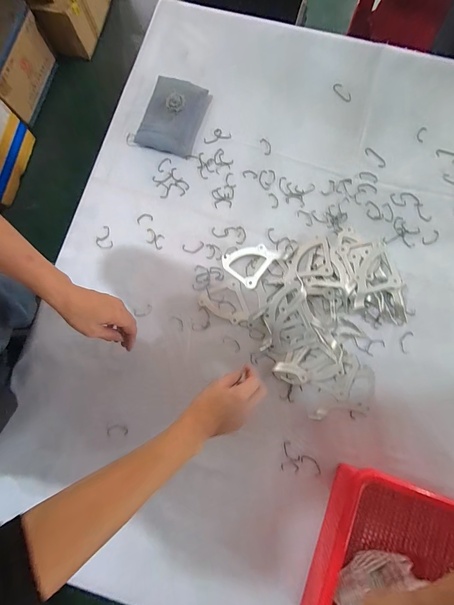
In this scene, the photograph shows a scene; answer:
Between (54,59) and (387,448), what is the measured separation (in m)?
1.944

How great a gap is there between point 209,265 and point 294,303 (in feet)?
0.606

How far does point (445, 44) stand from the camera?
25.02 inches

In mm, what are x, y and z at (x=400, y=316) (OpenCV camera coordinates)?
(324, 26, 511)

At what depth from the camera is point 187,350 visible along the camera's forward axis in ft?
1.732

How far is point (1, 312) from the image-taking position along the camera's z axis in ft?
1.441

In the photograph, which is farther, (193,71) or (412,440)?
(193,71)

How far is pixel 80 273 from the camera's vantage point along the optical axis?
1.751 feet

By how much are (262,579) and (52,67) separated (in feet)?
6.555

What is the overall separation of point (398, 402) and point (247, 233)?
43.1 centimetres

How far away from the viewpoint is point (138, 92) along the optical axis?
0.615 metres

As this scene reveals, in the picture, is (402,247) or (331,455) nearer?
(331,455)

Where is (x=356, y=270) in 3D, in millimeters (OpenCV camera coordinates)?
(247, -62, 520)

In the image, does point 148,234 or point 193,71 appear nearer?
point 148,234

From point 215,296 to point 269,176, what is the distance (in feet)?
0.924

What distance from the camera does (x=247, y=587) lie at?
467 millimetres

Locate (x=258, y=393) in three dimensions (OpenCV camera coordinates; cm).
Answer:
(4.5, 13.1, 39.1)

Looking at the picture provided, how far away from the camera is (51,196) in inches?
53.29

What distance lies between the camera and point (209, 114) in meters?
0.599

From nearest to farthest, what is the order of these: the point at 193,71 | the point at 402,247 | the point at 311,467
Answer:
the point at 311,467, the point at 402,247, the point at 193,71

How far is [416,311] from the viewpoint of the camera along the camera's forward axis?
53.0cm

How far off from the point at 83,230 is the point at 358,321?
581 millimetres

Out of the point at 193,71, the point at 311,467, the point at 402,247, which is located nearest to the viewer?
the point at 311,467
